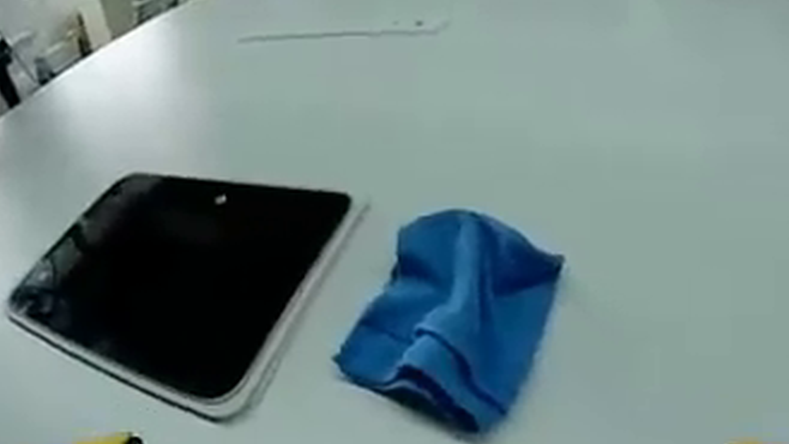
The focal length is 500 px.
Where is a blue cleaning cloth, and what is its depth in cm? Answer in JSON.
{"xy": [444, 342], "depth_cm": 19.2}
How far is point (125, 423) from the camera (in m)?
0.201
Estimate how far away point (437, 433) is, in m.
0.188
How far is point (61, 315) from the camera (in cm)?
25.6
